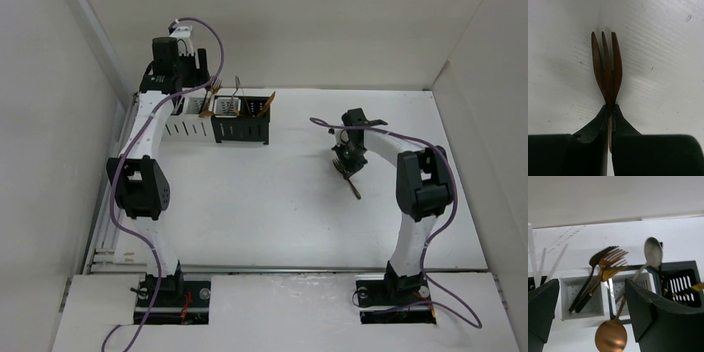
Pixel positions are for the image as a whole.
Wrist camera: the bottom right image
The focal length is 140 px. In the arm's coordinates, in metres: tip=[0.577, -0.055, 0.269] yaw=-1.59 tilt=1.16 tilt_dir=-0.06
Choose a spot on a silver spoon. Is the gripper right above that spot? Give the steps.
Silver spoon: at (652, 251)
Spot straight below the gripper: (587, 293)
Error right in the picture ~ 0.103 m
Error up in the picture ~ 0.060 m
Picture right, in the arm's axes = (cos(yaw), sin(yaw)) = (cos(-1.59), sin(-1.59)) = (-0.019, -1.000)
Picture up, in the arm's axes = (-sin(yaw), cos(yaw)) = (1.000, -0.019)
Move = error right * picture right + error up * picture up = 0.103 * (-0.019, -1.000) + 0.060 * (1.000, -0.019) = (0.058, -0.104) m
Goal = tip + move = (0.577, -0.055) + (0.058, -0.104) = (0.635, -0.159) m
Distance to move = sqrt(0.058**2 + (-0.104)**2) = 0.119 m
Lined up (within 0.02 m)? 0.119 >= 0.02, so no
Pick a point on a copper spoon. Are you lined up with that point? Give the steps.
Copper spoon: at (611, 336)
Spot straight below the gripper: (587, 293)
Error right in the picture ~ 0.033 m
Error up in the picture ~ -0.068 m
Picture right, in the arm's axes = (cos(yaw), sin(yaw)) = (cos(-1.59), sin(-1.59)) = (-0.019, -1.000)
Picture up, in the arm's axes = (-sin(yaw), cos(yaw)) = (1.000, -0.019)
Move = error right * picture right + error up * picture up = 0.033 * (-0.019, -1.000) + (-0.068) * (1.000, -0.019) = (-0.069, -0.032) m
Goal = tip + move = (0.577, -0.055) + (-0.069, -0.032) = (0.508, -0.087) m
Distance to move = sqrt((-0.069)**2 + (-0.032)**2) = 0.076 m
Lined up (within 0.02 m)? 0.076 >= 0.02, so no
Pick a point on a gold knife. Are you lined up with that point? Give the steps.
Gold knife: at (697, 285)
Spot straight below the gripper: (587, 293)
Error right in the picture ~ 0.206 m
Error up in the picture ~ 0.010 m
Picture right, in the arm's axes = (cos(yaw), sin(yaw)) = (cos(-1.59), sin(-1.59)) = (-0.019, -1.000)
Picture up, in the arm's axes = (-sin(yaw), cos(yaw)) = (1.000, -0.019)
Move = error right * picture right + error up * picture up = 0.206 * (-0.019, -1.000) + 0.010 * (1.000, -0.019) = (0.006, -0.206) m
Goal = tip + move = (0.577, -0.055) + (0.006, -0.206) = (0.583, -0.261) m
Distance to move = sqrt(0.006**2 + (-0.206)**2) = 0.206 m
Lined up (within 0.02 m)? 0.206 >= 0.02, so no
